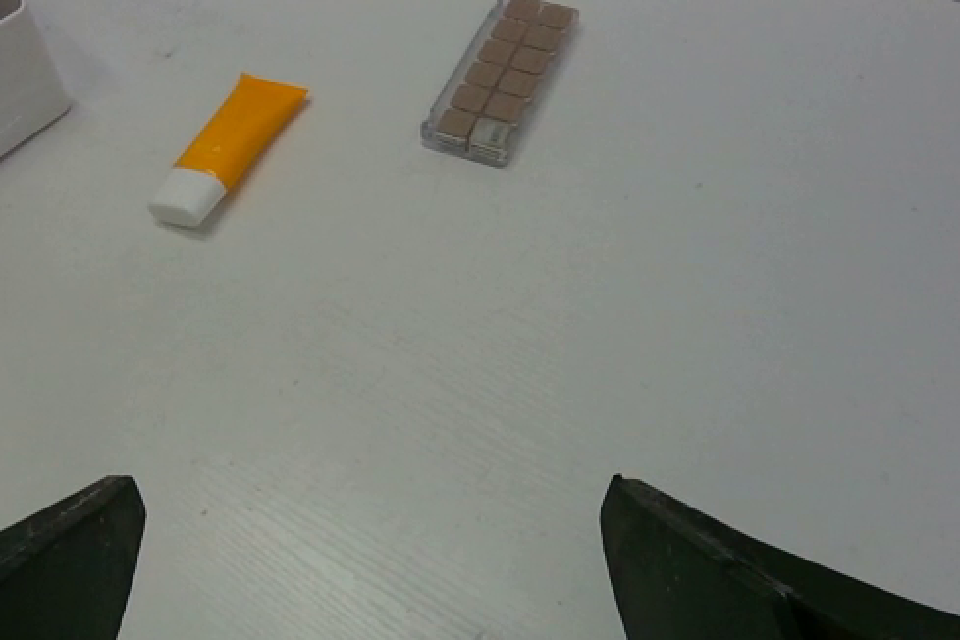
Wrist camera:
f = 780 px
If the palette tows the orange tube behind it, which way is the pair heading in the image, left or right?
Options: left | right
right
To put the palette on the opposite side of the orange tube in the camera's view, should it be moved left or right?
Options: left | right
left
